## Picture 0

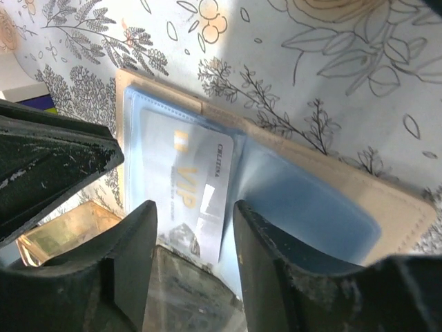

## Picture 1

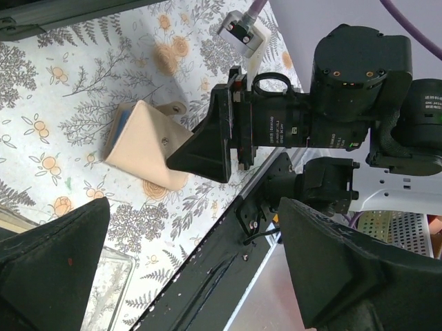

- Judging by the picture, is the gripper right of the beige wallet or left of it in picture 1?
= right
